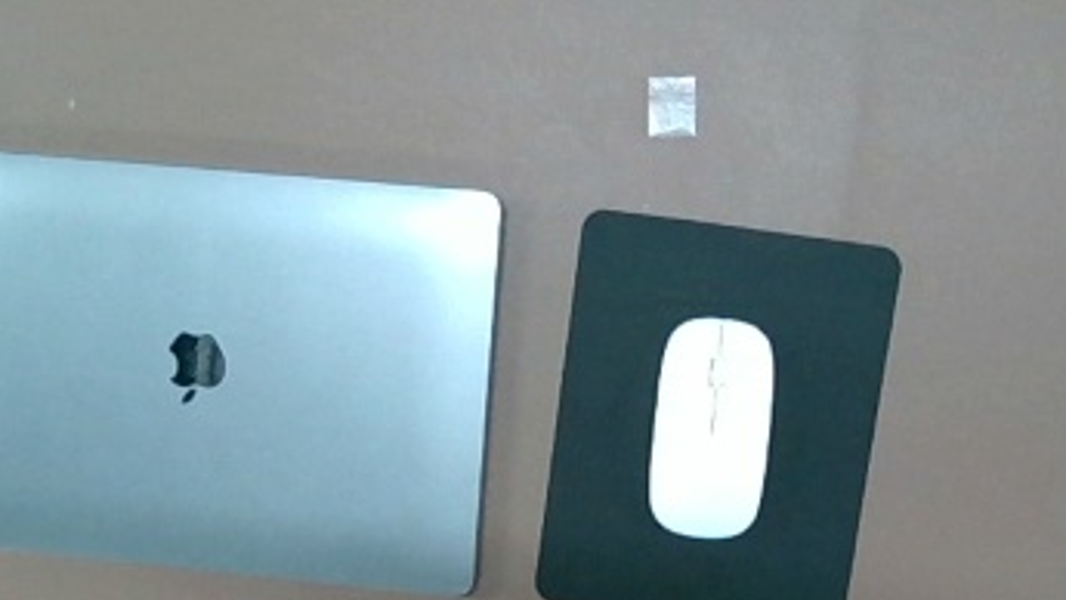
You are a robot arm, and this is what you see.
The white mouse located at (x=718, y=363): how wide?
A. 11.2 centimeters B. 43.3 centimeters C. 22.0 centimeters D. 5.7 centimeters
D. 5.7 centimeters
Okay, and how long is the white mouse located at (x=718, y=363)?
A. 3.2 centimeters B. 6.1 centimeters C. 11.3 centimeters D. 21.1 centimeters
C. 11.3 centimeters
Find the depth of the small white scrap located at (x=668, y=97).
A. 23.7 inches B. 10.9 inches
A. 23.7 inches
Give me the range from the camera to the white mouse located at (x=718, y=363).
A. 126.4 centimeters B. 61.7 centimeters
B. 61.7 centimeters
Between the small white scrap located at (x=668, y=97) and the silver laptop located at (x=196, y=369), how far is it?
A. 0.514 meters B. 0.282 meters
B. 0.282 meters
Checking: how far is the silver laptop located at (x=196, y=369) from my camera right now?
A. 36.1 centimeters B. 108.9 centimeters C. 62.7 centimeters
C. 62.7 centimeters
